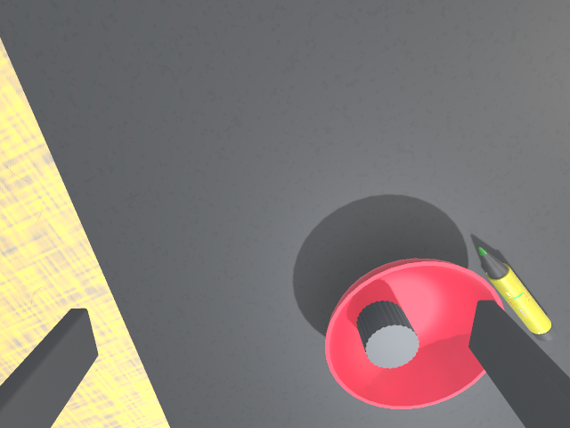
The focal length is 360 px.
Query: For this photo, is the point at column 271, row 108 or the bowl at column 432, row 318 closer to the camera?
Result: the point at column 271, row 108
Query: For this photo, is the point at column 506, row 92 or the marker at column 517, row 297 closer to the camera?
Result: the point at column 506, row 92
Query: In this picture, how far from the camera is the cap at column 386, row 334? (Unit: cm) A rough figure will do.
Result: 26 cm
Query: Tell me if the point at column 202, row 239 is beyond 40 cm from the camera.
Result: no
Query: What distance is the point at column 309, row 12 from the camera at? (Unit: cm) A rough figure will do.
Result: 22 cm
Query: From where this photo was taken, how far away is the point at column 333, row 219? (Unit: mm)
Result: 267 mm
